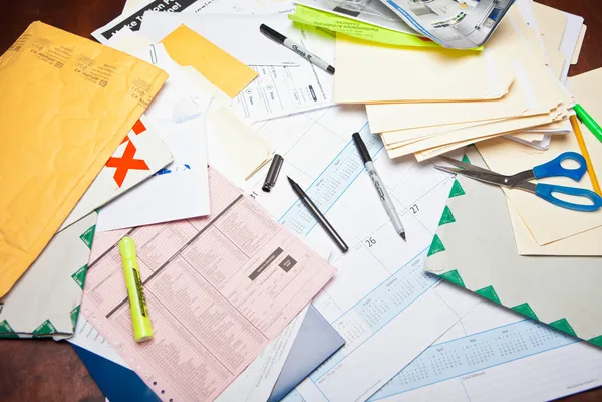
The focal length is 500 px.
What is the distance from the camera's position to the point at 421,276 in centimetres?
71

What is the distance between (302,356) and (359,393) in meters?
0.09

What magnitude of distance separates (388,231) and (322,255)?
0.11 meters

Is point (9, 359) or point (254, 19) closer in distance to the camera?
point (9, 359)

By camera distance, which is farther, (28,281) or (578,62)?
(578,62)

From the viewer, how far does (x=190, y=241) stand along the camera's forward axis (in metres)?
0.73

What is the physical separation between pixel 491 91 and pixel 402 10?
20 cm

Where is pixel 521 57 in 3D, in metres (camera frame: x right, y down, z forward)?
(0.35, -0.23, 0.79)

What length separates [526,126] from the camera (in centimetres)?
74

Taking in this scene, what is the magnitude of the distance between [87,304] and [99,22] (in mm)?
530

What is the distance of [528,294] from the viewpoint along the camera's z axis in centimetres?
68

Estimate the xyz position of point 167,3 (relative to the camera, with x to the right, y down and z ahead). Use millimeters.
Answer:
(-253, -373, 939)

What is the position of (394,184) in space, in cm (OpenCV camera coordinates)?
(15, -3, 77)

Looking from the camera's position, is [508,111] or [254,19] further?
[254,19]

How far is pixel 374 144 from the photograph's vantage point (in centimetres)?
80

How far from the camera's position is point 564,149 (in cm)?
77

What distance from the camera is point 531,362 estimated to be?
667mm

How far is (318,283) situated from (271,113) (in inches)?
11.9

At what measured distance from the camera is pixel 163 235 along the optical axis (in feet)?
2.41

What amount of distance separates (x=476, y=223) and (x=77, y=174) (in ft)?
1.97

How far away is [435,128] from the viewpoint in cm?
76
